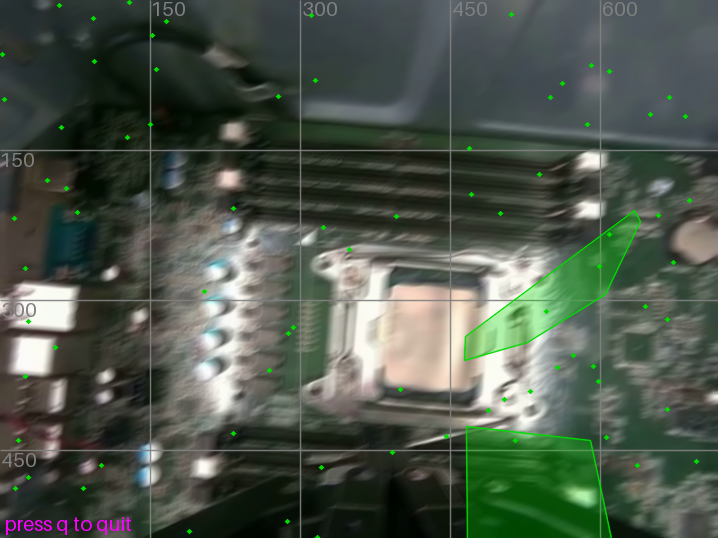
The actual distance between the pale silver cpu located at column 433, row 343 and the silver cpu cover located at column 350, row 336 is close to 0.03 m.
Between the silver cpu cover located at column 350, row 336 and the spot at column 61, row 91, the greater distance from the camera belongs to the silver cpu cover located at column 350, row 336.
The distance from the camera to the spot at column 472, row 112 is 0.18 m.
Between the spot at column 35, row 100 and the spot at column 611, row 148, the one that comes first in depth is the spot at column 35, row 100.
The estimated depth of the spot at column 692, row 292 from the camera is 0.19 m.
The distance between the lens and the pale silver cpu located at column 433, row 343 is 0.18 m.
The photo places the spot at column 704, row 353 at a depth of 0.19 m.
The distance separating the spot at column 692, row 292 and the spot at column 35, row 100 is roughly 0.26 m.
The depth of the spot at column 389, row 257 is 0.19 m.
